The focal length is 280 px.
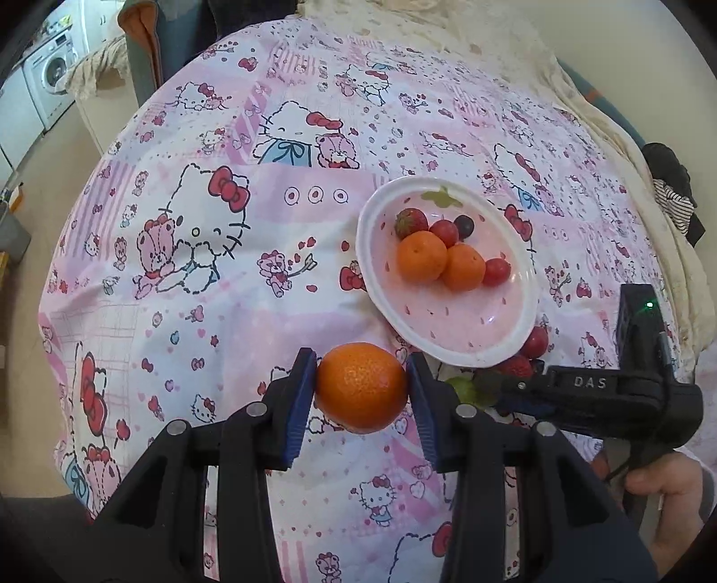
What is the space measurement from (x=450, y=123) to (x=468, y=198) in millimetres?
179

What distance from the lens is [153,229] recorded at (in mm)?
180

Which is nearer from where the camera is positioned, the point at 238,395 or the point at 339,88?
the point at 238,395

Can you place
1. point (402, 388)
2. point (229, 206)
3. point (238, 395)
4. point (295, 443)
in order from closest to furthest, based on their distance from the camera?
point (295, 443)
point (402, 388)
point (238, 395)
point (229, 206)

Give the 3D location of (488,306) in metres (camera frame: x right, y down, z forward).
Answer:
(0.128, 0.019, 0.256)

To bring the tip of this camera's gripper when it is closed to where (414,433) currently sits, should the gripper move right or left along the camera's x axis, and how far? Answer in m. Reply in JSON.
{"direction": "right", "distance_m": 0.041}

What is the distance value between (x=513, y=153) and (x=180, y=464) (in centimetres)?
51.5

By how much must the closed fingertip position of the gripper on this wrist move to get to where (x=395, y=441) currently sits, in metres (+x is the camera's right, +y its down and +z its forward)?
(0.026, 0.078, 0.049)

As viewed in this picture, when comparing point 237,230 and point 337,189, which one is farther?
point 337,189

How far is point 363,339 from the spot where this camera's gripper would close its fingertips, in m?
0.07

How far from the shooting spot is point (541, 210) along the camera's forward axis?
1.054 ft

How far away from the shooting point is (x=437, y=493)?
0.15m

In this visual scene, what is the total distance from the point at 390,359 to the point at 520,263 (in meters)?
0.23

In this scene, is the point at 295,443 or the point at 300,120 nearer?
the point at 295,443

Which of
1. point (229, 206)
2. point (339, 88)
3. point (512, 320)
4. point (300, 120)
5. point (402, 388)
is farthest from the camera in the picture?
point (339, 88)

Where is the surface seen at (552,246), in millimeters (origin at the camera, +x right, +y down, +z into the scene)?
(255, -55, 300)

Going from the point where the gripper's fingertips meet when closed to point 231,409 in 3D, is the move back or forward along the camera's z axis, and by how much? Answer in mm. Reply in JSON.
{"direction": "forward", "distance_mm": 23}

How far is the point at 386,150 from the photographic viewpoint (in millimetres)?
292

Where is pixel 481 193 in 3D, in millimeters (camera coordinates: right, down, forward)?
(146, -115, 299)

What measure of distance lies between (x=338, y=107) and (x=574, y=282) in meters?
0.39

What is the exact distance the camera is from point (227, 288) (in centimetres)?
18.1

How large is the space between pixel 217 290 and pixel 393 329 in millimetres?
135

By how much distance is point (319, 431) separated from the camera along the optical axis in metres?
0.17

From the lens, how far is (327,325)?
0.19m

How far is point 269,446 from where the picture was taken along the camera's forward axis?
0.06m

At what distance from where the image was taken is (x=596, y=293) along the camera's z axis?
0.934 feet

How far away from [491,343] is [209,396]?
229 millimetres
